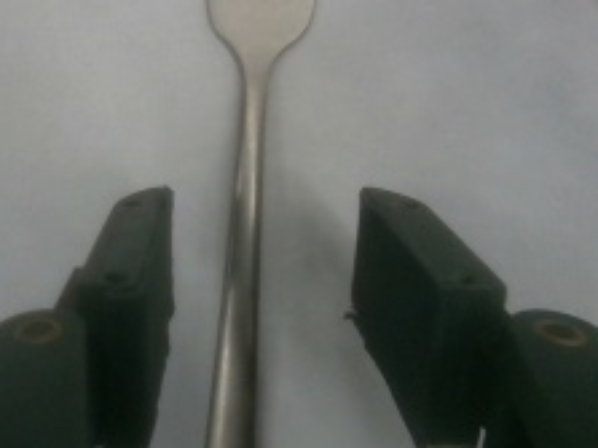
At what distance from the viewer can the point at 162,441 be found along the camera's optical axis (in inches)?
5.05

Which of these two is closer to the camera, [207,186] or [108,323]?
[108,323]

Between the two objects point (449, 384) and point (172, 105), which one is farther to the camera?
point (172, 105)

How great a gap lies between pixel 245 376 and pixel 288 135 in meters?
0.053

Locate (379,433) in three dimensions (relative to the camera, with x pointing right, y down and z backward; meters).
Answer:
(0.017, 0.045, -0.133)

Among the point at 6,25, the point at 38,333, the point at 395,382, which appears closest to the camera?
the point at 38,333

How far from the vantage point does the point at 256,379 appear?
0.128 meters

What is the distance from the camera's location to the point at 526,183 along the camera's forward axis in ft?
0.435

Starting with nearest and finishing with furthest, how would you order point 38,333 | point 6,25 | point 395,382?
point 38,333, point 395,382, point 6,25

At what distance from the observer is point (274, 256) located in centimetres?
12.8

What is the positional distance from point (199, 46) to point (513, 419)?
0.302 feet

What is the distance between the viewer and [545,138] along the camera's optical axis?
0.132 m

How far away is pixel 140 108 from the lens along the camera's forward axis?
0.122 metres

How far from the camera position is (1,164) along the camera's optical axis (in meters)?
0.119

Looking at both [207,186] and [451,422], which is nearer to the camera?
[451,422]

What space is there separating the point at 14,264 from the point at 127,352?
66 mm

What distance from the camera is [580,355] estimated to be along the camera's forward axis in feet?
0.226

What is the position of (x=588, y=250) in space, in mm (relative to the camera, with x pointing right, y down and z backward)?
(61, 5, -135)

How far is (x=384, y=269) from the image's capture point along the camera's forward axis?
0.090 m

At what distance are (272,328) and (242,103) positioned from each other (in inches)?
1.94

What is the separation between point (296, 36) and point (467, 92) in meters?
0.039

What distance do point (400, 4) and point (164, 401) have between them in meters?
0.100

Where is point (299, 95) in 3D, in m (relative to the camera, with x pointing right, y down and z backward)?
(0.000, -0.028, -0.126)
